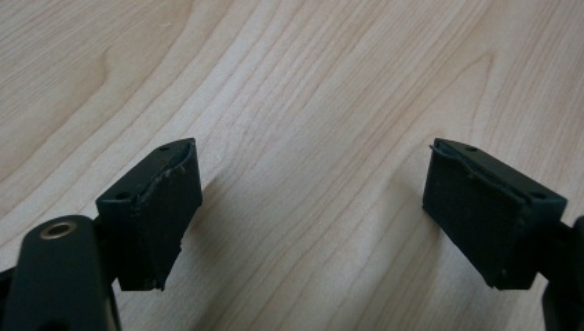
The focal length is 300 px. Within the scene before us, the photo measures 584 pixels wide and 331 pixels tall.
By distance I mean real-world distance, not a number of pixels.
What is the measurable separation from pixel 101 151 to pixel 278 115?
2.65 inches

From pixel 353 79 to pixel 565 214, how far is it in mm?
88

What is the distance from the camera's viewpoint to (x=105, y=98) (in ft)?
0.389

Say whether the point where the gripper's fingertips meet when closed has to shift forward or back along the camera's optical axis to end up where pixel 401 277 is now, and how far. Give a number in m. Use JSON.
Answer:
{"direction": "back", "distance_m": 0.018}

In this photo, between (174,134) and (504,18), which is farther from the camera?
(504,18)

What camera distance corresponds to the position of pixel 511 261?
6.8 centimetres

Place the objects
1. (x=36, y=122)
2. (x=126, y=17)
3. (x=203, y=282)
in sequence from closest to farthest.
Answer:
(x=203, y=282), (x=36, y=122), (x=126, y=17)

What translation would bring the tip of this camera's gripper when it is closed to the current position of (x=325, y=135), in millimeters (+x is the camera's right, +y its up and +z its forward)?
(3, 13, 1)

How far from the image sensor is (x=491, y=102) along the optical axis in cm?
11.8

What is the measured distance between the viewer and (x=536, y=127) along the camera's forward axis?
114mm

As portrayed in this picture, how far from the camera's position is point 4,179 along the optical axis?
4.16 inches

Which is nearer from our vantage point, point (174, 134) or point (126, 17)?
point (174, 134)

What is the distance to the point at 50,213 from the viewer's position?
0.333 feet

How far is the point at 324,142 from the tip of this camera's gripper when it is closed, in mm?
11

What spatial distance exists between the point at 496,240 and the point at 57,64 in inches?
6.63

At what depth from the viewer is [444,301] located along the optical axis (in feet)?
0.298

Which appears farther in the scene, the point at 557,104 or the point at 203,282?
the point at 557,104

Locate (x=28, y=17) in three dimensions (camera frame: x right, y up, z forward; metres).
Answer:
(-0.119, 0.067, 0.135)

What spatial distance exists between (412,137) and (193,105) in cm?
8.5

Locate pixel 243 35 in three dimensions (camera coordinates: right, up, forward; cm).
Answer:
(-2.2, 5.7, 13.1)

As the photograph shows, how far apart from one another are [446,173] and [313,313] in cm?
5.7

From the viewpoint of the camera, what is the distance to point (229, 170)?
0.107 m

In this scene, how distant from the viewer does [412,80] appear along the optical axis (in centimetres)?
12.2

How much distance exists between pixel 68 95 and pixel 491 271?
0.156 metres

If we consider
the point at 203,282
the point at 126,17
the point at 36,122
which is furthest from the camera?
the point at 126,17

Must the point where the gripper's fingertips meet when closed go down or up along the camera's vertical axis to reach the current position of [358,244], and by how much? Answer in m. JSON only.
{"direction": "down", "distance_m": 0.024}

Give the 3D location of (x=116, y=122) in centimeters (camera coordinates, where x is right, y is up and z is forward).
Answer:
(-6.8, 1.7, 11.5)
